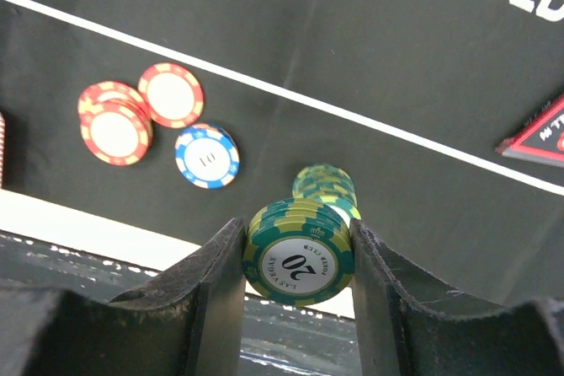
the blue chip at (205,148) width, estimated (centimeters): 4.1
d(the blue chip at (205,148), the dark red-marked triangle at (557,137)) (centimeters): 22.9
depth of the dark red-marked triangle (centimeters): 23.7
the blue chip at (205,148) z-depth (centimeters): 23.2
